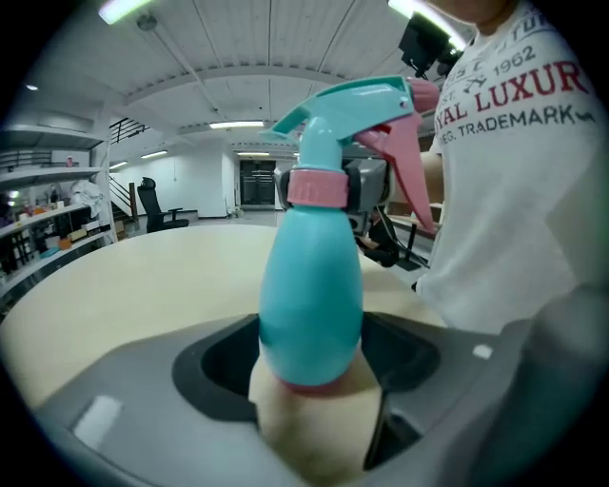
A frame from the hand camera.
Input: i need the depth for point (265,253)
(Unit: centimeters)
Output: 37.3
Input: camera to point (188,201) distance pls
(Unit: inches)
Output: 167.9
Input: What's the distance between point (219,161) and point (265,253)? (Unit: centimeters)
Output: 565.8
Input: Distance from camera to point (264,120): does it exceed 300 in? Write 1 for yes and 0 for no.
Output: 0
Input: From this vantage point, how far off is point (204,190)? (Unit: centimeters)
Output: 437.4
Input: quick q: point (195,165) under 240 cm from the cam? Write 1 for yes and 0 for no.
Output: 0
